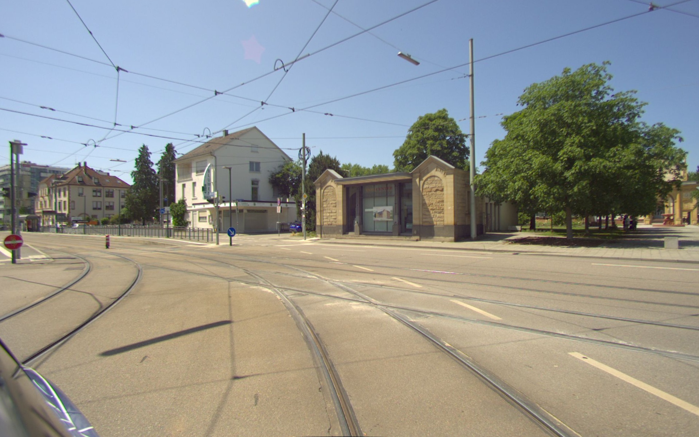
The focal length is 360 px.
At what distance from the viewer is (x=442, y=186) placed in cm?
2292

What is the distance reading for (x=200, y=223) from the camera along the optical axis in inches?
1910

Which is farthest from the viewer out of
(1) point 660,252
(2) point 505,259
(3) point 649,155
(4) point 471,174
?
(4) point 471,174

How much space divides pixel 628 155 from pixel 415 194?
582 inches

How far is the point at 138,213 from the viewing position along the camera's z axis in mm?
66073

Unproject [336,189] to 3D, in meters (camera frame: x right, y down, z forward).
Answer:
(-0.61, -2.15, 28.58)

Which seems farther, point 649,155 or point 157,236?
point 157,236

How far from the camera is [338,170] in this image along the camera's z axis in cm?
3257

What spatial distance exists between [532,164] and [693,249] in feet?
24.0

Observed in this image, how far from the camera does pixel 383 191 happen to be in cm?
2654

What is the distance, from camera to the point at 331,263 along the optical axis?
1187 centimetres

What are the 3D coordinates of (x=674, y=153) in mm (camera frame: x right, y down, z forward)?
(15914, -2979, 17499)

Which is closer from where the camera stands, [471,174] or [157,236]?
[471,174]

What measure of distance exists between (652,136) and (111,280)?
80.0ft

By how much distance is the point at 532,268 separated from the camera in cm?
973

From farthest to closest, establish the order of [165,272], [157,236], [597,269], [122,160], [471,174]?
[122,160] > [157,236] > [471,174] > [165,272] > [597,269]

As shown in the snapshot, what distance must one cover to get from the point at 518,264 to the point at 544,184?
1088 centimetres

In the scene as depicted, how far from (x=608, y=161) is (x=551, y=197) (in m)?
2.72

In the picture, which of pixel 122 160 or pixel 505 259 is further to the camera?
pixel 122 160

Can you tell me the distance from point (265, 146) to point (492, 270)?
147 ft

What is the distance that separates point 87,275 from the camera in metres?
9.82

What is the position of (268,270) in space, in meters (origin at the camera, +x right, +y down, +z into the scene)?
(-2.13, 1.47, 10.31)

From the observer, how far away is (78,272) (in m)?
10.6
